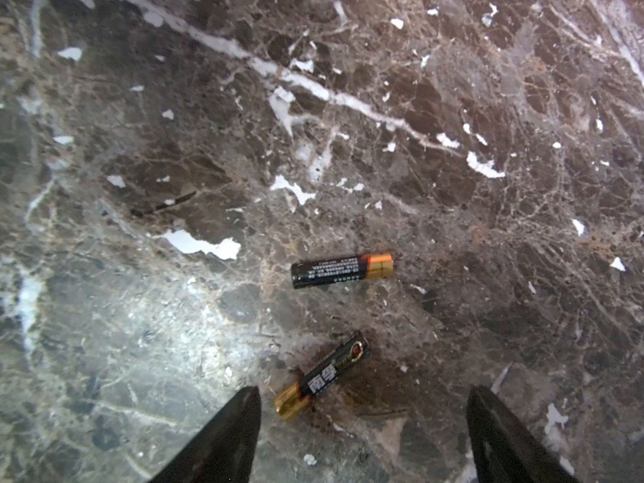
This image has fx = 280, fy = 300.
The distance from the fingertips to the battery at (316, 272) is 4.7 centimeters.
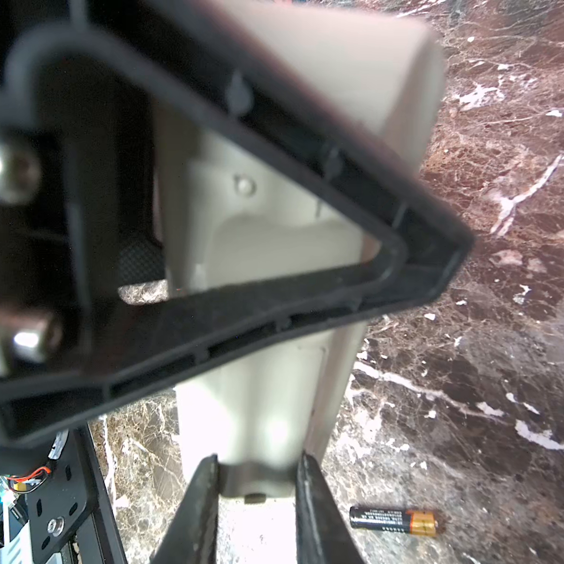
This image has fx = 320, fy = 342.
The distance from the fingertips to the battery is 12.3 centimeters.
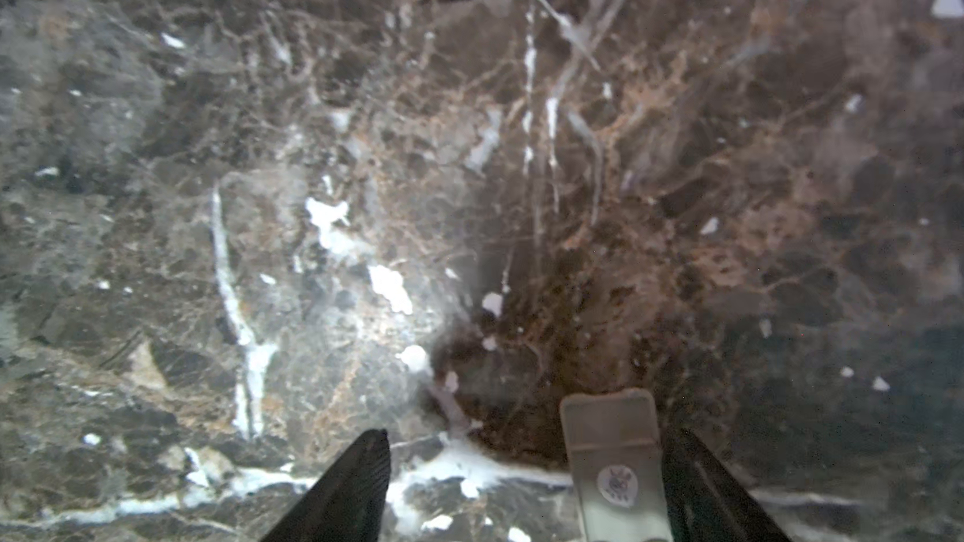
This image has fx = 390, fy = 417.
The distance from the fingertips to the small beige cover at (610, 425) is 2.6 centimeters.
